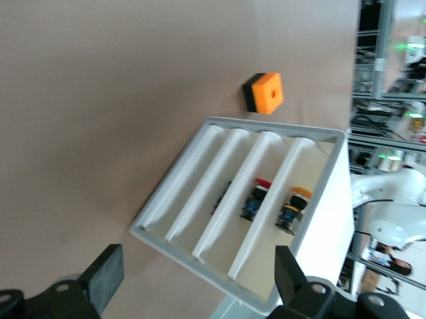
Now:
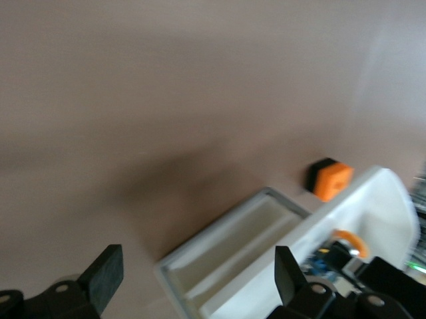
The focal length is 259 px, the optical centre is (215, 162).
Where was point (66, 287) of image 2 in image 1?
on the gripper
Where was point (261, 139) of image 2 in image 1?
[179, 72]
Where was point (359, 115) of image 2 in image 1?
[270, 23]
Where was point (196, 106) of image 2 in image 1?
[90, 53]
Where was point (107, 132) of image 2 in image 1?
[3, 105]
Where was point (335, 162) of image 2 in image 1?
[263, 74]
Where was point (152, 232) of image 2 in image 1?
[111, 197]
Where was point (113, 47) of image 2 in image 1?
out of view
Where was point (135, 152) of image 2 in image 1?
[48, 119]
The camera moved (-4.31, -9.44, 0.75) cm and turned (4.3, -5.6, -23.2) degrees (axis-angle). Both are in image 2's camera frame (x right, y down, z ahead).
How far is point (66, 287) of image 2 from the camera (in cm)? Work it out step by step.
Same point in image 1: it moves with the camera, so can't triangulate
Depth: about 10.5 cm
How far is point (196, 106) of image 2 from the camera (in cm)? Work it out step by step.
Same point in image 1: (90, 53)
Lens distortion: small
Without the rotation = (90, 53) rotated by (-4.3, 5.6, 23.2) degrees = (168, 45)
Parallax in y = 45 - 106 = -61 px
Pixels from centre = 45 - 162 = -117 px
Depth = (focal length * move down - pixels from centre * move ahead) / parallax = (259 * (-9.44) - (-117) * 0.75) / (-61) = (-2444.96 - (-87.75)) / (-61) = -2357.21 / (-61) = 38.6 cm
